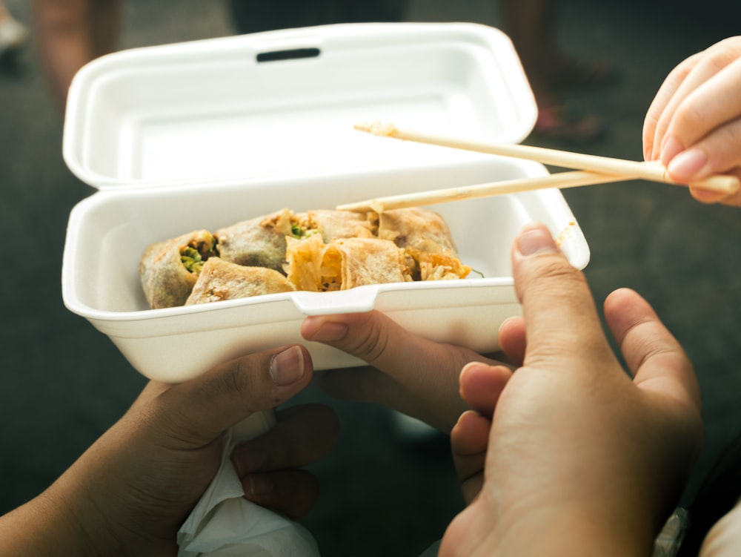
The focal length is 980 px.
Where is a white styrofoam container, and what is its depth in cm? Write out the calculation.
Pixel: (296, 161)
Edges: (73, 209), (540, 165)
Apparent span = √((540 − 73)² + (209 − 165)²) = 469 px
Actual span ≈ 18.2 cm
Depth = focal length × actual span / apparent span = 980 × 18.2 / 469 = 38.0 cm
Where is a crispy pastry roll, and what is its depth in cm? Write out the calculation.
Pixel: (344, 264)
Edges: (286, 265), (406, 264)
Apparent span = √((406 − 286)² + (265 − 264)²) = 120 px
Actual span ≈ 3.9 cm
Depth = focal length × actual span / apparent span = 980 × 3.9 / 120 = 31.9 cm
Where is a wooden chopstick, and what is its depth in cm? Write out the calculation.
Pixel: (483, 190)
Edges: (336, 208), (634, 177)
Apparent span = √((634 − 336)² + (208 − 177)²) = 300 px
Actual span ≈ 10.0 cm
Depth = focal length × actual span / apparent span = 980 × 10.0 / 300 = 32.7 cm
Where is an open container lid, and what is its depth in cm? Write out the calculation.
Pixel: (293, 104)
Edges: (67, 127), (526, 82)
Apparent span = √((526 − 67)² + (127 − 82)²) = 461 px
Actual span ≈ 19.2 cm
Depth = focal length × actual span / apparent span = 980 × 19.2 / 461 = 40.8 cm
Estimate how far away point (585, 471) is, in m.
0.235
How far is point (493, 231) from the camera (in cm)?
36.9
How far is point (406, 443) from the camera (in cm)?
46.4
